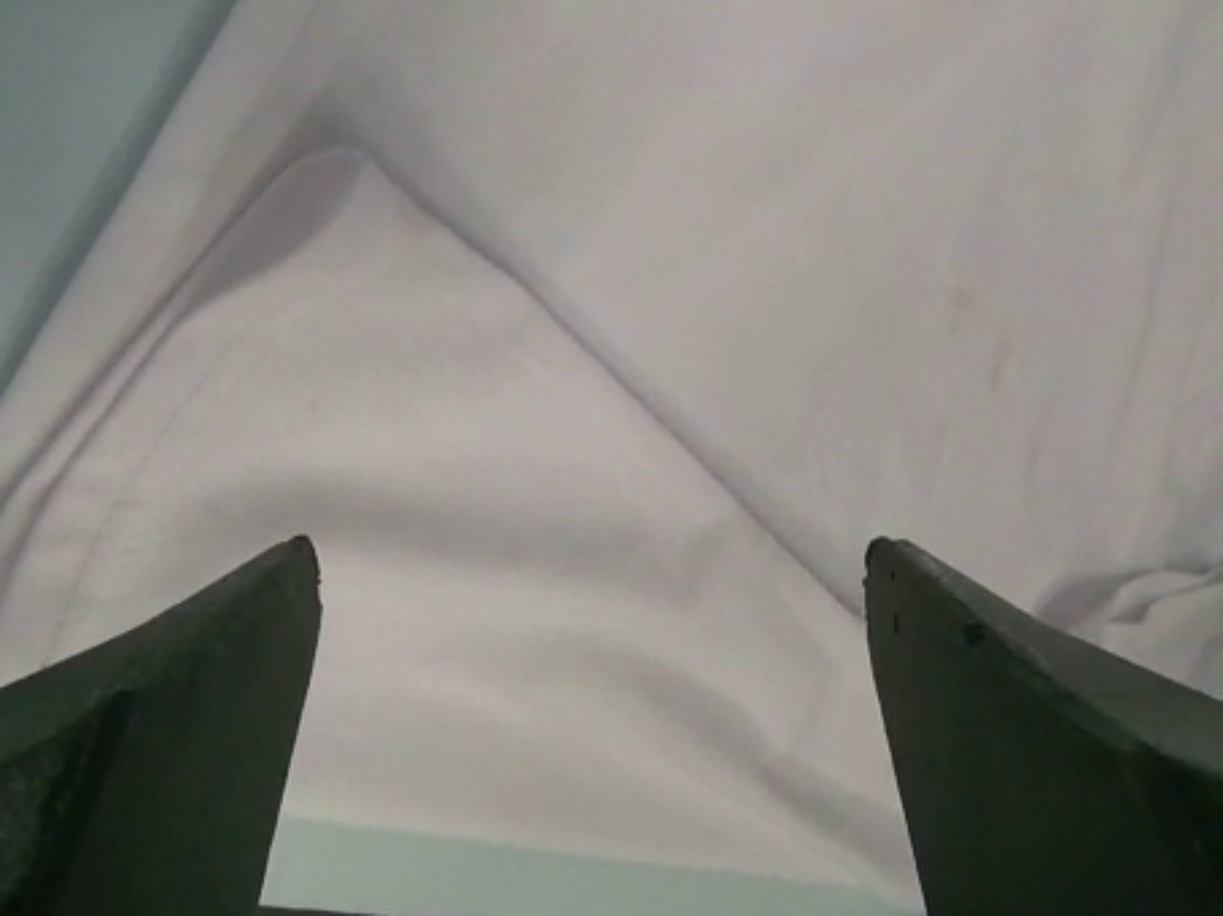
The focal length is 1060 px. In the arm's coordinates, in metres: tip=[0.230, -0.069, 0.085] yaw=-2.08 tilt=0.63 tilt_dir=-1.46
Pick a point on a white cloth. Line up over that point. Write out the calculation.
White cloth: pixel (844, 119)
Spot straight below the gripper: (389, 359)
Gap right in the picture ≈ 0.112 m
Gap up in the picture ≈ 0.032 m
Picture right, in the arm's axes = (cos(yaw), sin(yaw)) = (cos(-2.08), sin(-2.08)) = (-0.487, -0.873)
Picture up, in the arm's axes = (-sin(yaw), cos(yaw)) = (0.873, -0.487)
Move = gap right × picture right + gap up × picture up = 0.112 × (-0.487, -0.873) + 0.032 × (0.873, -0.487) = (-0.027, -0.113) m
Goal = tip + move = (0.230, -0.069) + (-0.027, -0.113) = (0.203, -0.182) m
Length of the move = √((-0.027)² + (-0.113)²) = 0.116 m
Lined up before moving (within 0.02 m)? 0.116 ≥ 0.02, so no
